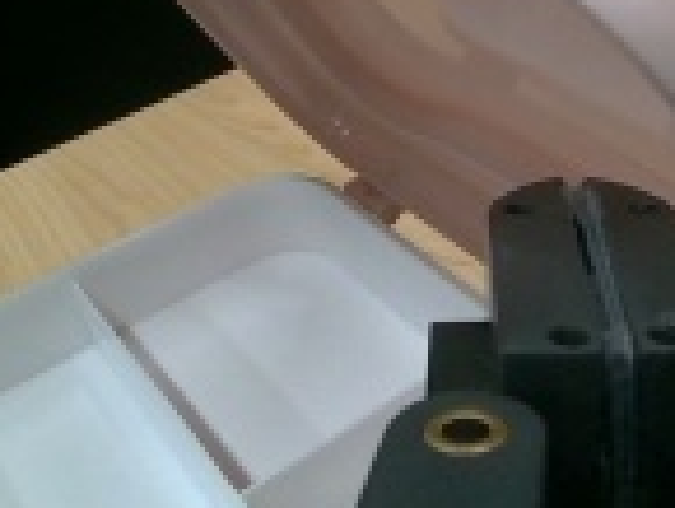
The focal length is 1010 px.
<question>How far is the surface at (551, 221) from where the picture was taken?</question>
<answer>Close to 112 mm.</answer>
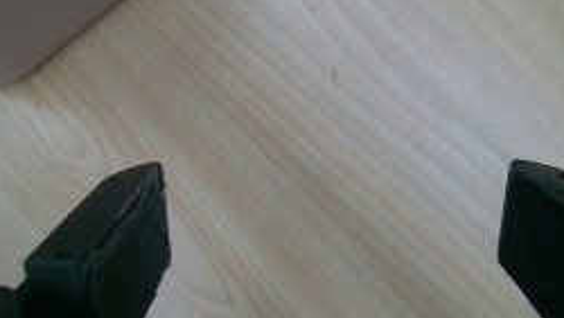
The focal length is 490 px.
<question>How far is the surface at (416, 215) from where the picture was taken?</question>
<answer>Close to 216 mm.</answer>
